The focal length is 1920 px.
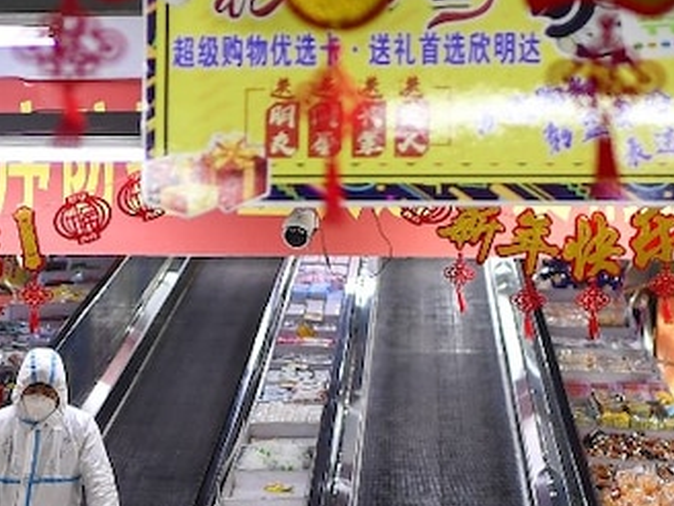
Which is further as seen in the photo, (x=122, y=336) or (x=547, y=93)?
(x=122, y=336)

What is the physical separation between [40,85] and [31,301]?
256 cm

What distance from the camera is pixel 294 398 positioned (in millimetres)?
16092

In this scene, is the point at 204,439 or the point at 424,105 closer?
the point at 424,105

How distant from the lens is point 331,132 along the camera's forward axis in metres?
6.50

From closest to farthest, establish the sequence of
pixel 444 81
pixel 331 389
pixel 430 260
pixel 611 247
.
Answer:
1. pixel 444 81
2. pixel 611 247
3. pixel 331 389
4. pixel 430 260

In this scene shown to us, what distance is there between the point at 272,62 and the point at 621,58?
116cm

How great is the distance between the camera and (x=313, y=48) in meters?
6.53

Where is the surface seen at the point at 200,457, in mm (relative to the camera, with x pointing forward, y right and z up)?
(15294, -1093, -1634)

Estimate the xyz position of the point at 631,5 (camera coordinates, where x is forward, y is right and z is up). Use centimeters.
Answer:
(375, 56, 47)

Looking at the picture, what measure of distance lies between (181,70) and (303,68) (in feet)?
1.34

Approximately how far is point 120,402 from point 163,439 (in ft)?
2.98

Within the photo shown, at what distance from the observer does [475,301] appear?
65.1 ft

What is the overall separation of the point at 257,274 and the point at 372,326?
96.1 inches

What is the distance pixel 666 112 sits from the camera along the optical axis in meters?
6.51

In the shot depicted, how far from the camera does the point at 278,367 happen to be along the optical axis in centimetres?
1701

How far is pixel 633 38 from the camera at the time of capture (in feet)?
21.5

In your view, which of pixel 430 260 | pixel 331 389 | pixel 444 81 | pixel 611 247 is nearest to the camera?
pixel 444 81

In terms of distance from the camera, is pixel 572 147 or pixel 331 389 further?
pixel 331 389

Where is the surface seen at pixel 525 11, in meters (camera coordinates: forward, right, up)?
(6.46, 0.62, 0.80)

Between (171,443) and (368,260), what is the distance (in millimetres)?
5159

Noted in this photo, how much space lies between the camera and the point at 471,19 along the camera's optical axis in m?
6.47

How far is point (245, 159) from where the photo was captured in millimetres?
6480
